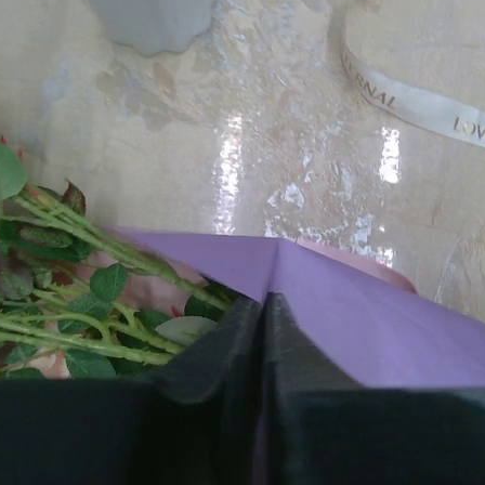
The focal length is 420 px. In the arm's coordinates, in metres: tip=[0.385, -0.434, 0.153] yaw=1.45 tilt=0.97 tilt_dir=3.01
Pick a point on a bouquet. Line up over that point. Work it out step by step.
Bouquet: pixel (43, 295)
Where the gripper would land: (267, 290)
Offset right in the picture ≈ -0.121 m
Offset up in the picture ≈ -0.003 m
Picture right, in the arm's axes = (cos(yaw), sin(yaw)) = (cos(1.45), sin(1.45)) = (0.121, 0.993)
Picture up, in the arm's axes = (-sin(yaw), cos(yaw)) = (-0.993, 0.121)
Move = offset right × picture right + offset up × picture up = -0.121 × (0.121, 0.993) + (-0.003) × (-0.993, 0.121) = (-0.012, -0.121) m
New position = tip + move = (0.385, -0.434) + (-0.012, -0.121) = (0.373, -0.555) m
Length of the move = √((-0.012)² + (-0.121)²) = 0.122 m
Lined up before the move (within 0.02 m)? 0.122 ≥ 0.02, so no
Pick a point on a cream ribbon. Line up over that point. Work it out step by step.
Cream ribbon: pixel (437, 114)
Where the gripper would land: (267, 290)
Offset right in the picture ≈ 0.120 m
Offset up in the picture ≈ 0.123 m
Picture right, in the arm's axes = (cos(yaw), sin(yaw)) = (cos(1.45), sin(1.45)) = (0.121, 0.993)
Picture up, in the arm's axes = (-sin(yaw), cos(yaw)) = (-0.993, 0.121)
Move = offset right × picture right + offset up × picture up = 0.120 × (0.121, 0.993) + 0.123 × (-0.993, 0.121) = (-0.108, 0.134) m
New position = tip + move = (0.385, -0.434) + (-0.108, 0.134) = (0.277, -0.300) m
Length of the move = √((-0.108)² + 0.134²) = 0.172 m
Lined up before the move (within 0.02 m)? 0.172 ≥ 0.02, so no
